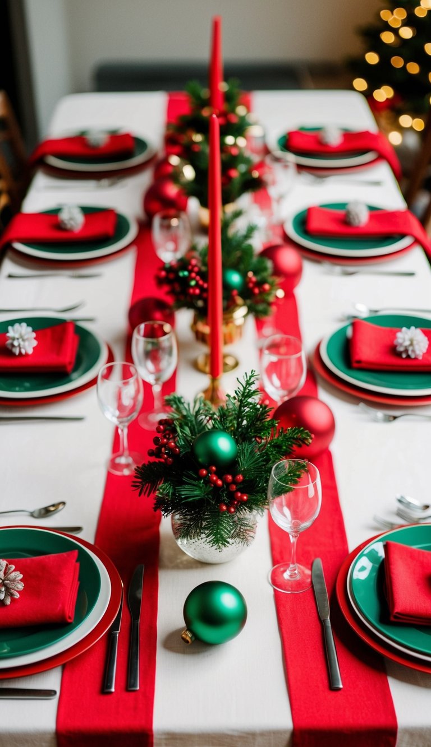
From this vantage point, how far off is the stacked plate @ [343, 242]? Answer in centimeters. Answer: 234.1 centimeters.
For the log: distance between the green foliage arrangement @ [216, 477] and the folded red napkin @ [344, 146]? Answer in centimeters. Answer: 151.2 centimeters.
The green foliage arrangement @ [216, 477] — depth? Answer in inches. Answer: 57.2 inches.
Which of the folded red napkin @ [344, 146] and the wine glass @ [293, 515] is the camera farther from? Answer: The folded red napkin.
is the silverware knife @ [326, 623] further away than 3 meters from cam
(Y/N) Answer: N.
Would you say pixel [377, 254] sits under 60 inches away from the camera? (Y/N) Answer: N.
